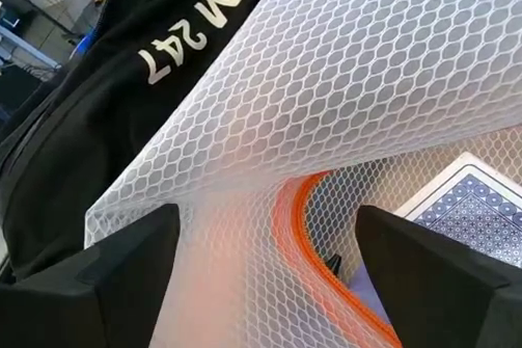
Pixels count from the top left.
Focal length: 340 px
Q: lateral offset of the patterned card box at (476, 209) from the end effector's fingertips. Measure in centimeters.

right: 11.0cm

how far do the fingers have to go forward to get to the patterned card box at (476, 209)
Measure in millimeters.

about 49mm

